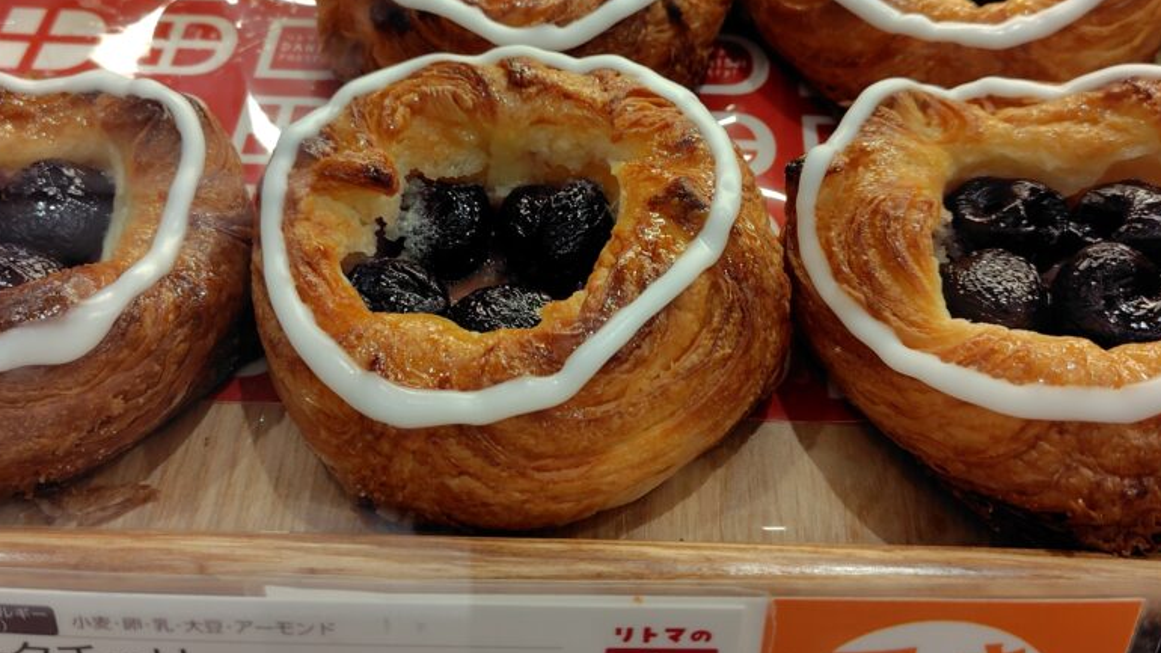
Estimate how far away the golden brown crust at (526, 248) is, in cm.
23.4
